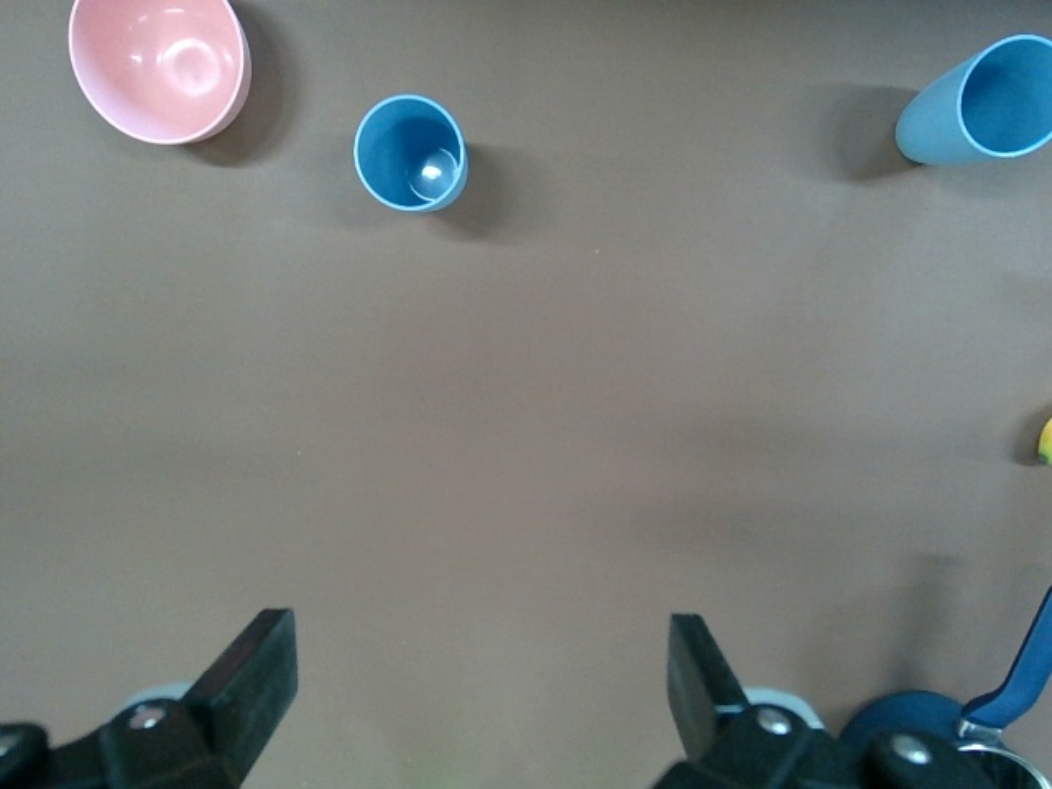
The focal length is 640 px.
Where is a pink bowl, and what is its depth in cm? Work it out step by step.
Location: (161, 66)
Edges: (74, 72), (250, 72)
Span in the image = 250 - 74 = 176 px
True span ≈ 13.7 cm
Depth = focal length · true span / span in the image = 640 · 13.7 / 176 = 49.8 cm
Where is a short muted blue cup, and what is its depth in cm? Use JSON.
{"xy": [411, 152], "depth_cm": 54.0}
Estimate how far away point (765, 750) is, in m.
0.097
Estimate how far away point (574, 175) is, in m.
0.551
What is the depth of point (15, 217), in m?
0.569
